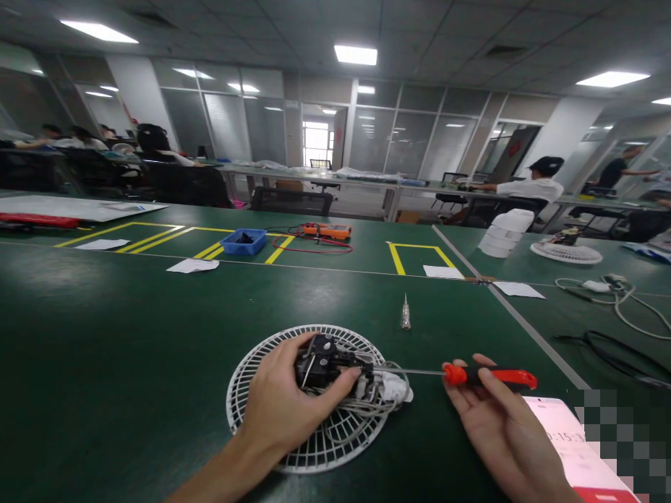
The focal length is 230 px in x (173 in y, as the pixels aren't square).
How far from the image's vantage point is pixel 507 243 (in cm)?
76.0

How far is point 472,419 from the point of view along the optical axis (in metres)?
0.238

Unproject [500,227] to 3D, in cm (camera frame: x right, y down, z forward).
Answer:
(57.5, -11.1, 76.1)

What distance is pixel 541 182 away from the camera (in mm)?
2201

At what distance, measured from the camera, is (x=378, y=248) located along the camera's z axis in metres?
0.817

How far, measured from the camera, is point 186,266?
0.620m

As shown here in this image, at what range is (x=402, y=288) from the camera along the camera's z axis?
1.845ft

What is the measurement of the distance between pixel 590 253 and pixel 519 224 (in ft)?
1.213

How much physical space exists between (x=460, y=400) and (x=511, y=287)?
1.645 feet

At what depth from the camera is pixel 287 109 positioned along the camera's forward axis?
202.54 inches

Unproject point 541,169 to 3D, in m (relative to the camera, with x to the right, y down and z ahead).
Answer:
(2.092, -1.106, 2.214)

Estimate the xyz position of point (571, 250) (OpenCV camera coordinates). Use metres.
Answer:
(0.898, -0.006, 0.802)

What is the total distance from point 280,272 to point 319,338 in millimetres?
375

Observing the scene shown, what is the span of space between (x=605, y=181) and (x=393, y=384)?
6.991 meters

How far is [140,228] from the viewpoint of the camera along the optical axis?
3.206 feet

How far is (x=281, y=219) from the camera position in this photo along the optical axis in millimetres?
1278

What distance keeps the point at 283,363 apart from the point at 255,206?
1.195 meters

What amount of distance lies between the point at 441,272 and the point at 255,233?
609mm
